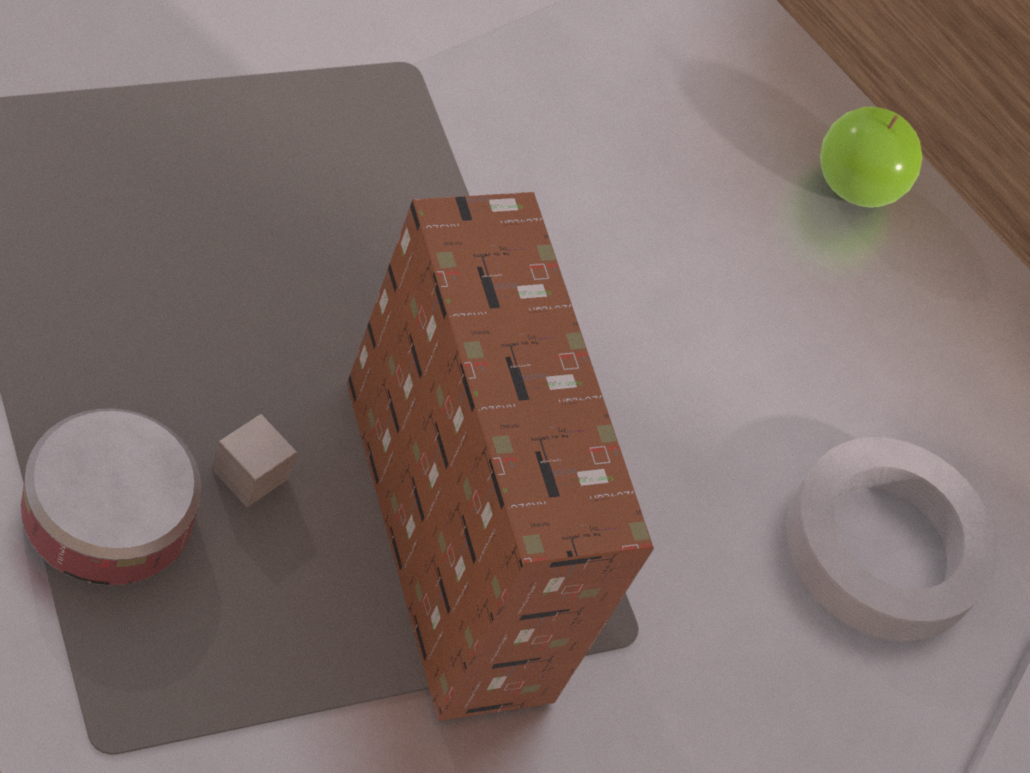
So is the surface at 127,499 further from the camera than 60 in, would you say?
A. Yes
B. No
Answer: B
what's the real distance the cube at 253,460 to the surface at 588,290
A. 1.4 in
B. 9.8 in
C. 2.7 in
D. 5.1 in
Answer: B
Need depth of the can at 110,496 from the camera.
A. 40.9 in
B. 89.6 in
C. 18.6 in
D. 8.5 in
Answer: A
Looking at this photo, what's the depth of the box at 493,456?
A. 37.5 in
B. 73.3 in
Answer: A
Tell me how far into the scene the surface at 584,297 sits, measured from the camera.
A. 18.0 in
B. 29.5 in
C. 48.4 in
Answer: C
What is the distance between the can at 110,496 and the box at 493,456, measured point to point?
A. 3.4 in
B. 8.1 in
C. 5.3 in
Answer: B
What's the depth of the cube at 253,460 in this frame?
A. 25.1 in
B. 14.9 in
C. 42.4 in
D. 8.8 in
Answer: C
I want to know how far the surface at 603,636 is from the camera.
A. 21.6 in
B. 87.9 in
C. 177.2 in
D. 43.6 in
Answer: D
